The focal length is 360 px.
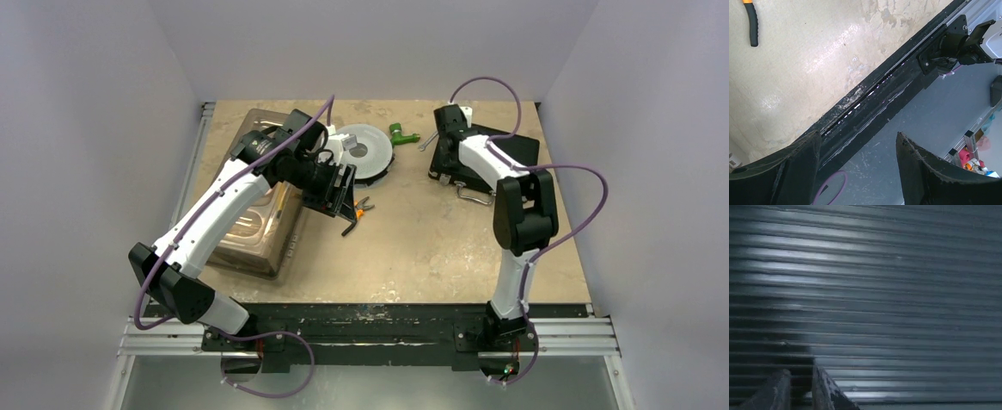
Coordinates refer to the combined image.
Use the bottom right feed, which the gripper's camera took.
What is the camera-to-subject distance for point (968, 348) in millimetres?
180

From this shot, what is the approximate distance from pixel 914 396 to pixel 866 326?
0.043m

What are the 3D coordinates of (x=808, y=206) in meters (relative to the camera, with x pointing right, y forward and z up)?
(-0.023, 0.143, 0.041)

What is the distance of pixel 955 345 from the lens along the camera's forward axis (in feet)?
0.580

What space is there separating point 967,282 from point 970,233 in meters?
0.022

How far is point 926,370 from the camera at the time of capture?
173 millimetres

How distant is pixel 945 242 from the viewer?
0.169 meters

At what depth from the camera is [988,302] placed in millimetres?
181

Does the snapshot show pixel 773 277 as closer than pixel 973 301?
Yes

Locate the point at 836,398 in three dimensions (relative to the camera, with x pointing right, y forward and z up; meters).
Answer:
(-0.009, 0.105, -0.027)

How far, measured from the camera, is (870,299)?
6.24 inches

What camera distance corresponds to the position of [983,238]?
0.577ft

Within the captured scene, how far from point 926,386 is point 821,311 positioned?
0.063 metres

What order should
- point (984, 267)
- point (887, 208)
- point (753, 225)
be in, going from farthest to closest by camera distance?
point (984, 267)
point (887, 208)
point (753, 225)

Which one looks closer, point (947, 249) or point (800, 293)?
point (800, 293)

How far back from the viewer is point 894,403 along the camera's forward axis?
16.9cm

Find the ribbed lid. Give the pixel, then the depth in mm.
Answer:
(900,238), 160 mm
